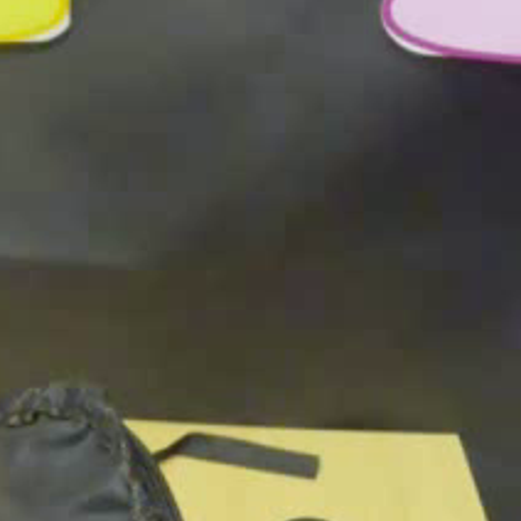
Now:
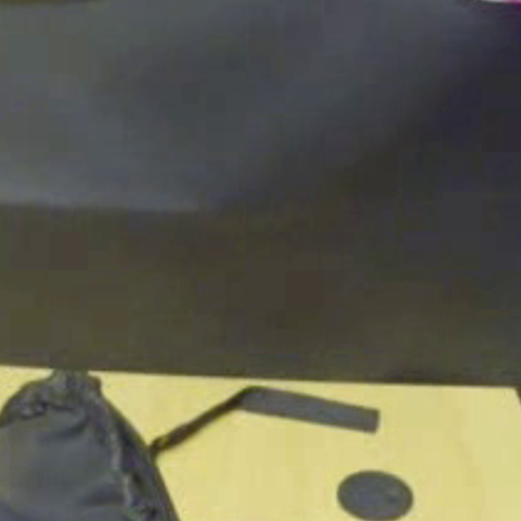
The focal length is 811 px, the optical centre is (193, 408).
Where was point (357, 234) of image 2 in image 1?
[296, 284]
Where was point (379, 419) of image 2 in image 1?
[319, 465]
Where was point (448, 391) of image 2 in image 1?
[389, 438]
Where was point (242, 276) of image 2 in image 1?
[183, 323]
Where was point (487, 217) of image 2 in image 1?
[426, 267]
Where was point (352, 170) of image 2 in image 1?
[291, 221]
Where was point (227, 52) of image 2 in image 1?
[167, 104]
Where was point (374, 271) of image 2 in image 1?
[313, 320]
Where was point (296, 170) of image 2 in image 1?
[235, 221]
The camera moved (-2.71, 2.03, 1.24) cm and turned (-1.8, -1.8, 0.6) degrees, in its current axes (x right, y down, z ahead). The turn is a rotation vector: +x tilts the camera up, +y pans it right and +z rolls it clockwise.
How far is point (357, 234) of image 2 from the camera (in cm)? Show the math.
Same point in image 1: (296, 284)
Lens distortion: too large to triangulate
Depth by eye ≈ 58.8 cm
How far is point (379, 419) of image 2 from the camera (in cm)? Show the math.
Same point in image 1: (319, 465)
Lens distortion: too large to triangulate
Depth by eye ≈ 65.3 cm
